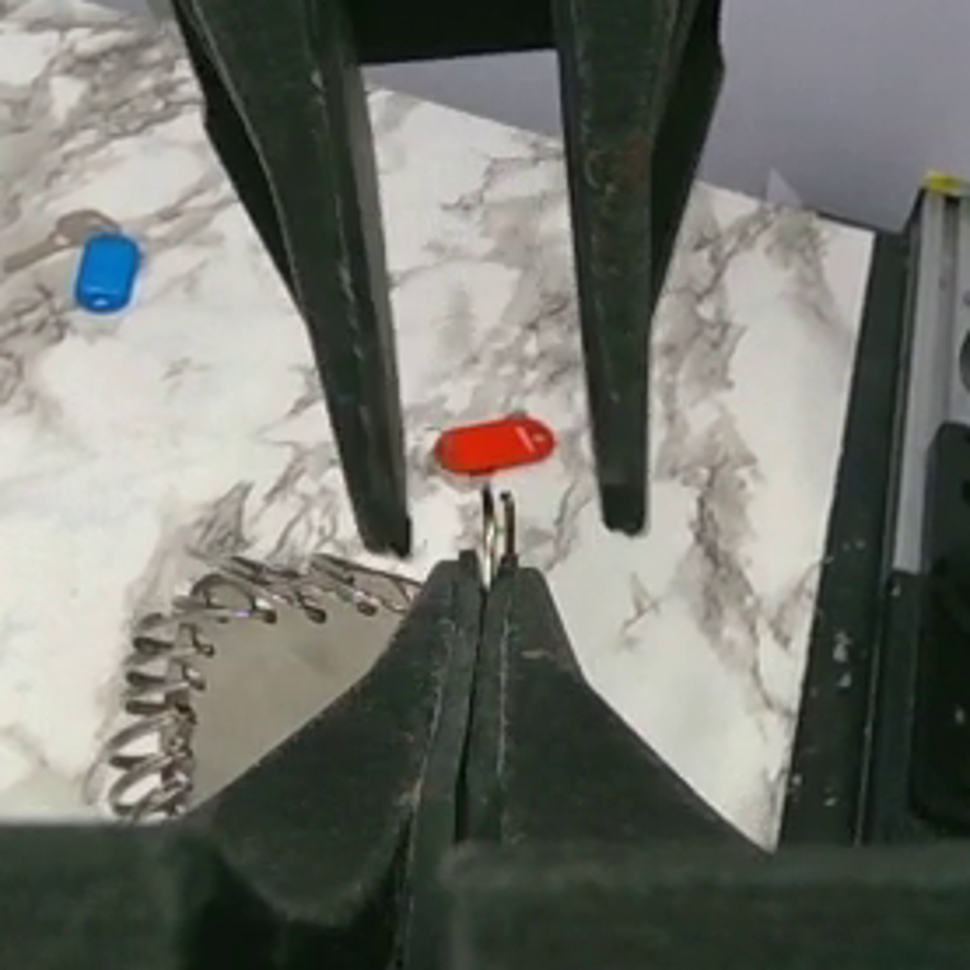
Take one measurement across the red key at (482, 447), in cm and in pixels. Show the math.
Physical span: about 4.6 cm
Endpoints: (439, 458), (552, 432)
Span in the image = sqrt((552 - 439)^2 + (458 - 432)^2) = 116 px
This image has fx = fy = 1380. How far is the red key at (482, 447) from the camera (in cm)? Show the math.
Distance from the camera = focal length * physical span / span in the image = 1380 * 4.6 / 116 = 54.7 cm
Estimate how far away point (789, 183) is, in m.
0.760
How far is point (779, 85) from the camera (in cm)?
72.7
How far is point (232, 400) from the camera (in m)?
0.523
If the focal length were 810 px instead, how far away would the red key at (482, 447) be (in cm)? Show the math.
Distance from the camera = focal length * physical span / span in the image = 810 * 4.6 / 116 = 32.1 cm
